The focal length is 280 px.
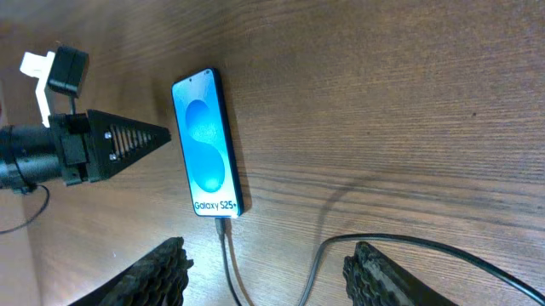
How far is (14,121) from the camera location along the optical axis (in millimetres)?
710

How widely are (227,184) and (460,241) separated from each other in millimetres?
207

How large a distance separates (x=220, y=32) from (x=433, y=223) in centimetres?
26.2

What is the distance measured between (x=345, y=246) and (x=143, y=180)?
30.1 centimetres

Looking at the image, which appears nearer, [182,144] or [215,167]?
[215,167]

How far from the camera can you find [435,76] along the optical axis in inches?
7.33

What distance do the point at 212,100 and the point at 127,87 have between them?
18.6 centimetres

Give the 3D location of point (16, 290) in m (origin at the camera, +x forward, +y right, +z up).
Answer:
(0.806, -0.743, -0.407)

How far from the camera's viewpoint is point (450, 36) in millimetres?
179

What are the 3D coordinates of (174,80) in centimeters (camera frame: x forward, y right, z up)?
(33.8, -11.8, 8.8)

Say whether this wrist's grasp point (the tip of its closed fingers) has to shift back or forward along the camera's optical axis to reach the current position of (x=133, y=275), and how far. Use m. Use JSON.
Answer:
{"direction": "back", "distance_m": 0.029}

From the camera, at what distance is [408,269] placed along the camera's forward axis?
0.688ft

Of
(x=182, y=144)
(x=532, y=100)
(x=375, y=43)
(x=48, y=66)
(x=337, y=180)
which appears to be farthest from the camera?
(x=182, y=144)

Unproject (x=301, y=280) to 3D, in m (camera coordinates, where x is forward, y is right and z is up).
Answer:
(0.266, 0.030, -0.124)

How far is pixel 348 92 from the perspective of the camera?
8.68 inches

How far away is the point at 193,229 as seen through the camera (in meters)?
0.349

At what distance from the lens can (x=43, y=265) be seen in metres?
0.713

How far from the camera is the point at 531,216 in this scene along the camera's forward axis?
16.6 cm

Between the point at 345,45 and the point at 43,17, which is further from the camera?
the point at 43,17

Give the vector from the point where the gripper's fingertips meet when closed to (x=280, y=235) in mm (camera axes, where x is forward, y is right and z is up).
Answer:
(179, 11, -48)

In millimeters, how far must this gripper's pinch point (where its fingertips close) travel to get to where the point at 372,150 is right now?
149

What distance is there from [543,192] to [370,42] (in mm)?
144

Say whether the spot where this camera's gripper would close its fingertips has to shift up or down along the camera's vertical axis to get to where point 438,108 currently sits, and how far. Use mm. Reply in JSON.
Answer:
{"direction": "up", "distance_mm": 65}

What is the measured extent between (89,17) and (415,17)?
0.477 metres

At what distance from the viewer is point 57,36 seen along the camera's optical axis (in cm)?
51.1

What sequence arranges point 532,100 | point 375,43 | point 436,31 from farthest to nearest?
1. point 375,43
2. point 436,31
3. point 532,100

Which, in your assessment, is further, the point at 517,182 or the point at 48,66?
the point at 48,66
